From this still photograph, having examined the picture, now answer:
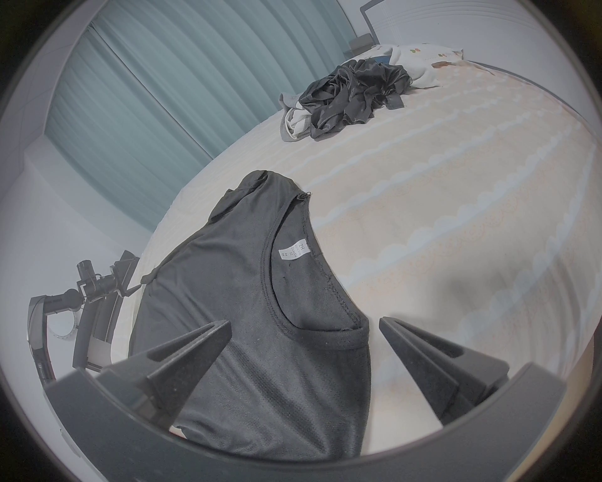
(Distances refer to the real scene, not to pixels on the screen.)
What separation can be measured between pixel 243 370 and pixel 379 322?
0.134m

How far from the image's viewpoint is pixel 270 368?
12.0 cm

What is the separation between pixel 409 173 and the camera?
0.160 meters

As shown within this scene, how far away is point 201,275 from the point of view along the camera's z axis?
0.251 m

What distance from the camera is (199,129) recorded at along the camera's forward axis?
1.156 meters

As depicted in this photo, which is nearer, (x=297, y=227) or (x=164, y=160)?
(x=297, y=227)

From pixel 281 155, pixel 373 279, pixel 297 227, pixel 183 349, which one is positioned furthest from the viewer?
pixel 281 155

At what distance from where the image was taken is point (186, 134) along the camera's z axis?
1.154 m

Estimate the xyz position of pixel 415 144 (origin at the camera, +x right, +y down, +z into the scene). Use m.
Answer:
(0.159, -0.134, 0.177)

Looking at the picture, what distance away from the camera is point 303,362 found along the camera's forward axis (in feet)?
0.367

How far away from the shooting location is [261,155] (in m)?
0.449

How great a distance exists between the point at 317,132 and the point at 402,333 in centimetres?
35.6

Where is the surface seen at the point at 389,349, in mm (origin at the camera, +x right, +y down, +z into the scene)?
(61, 75, 91)

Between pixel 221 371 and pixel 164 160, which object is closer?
pixel 221 371

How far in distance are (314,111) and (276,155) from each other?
0.143m

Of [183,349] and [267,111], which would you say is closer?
[183,349]

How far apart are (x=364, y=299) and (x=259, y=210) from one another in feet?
0.679

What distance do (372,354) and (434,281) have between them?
0.070m

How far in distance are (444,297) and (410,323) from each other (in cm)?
3.1

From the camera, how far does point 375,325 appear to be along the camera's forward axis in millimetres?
105

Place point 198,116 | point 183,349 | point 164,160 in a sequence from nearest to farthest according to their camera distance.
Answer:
point 183,349 < point 198,116 < point 164,160

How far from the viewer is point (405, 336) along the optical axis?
0.211 ft

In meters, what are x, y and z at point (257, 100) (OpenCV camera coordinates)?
(-0.363, -1.179, 1.068)
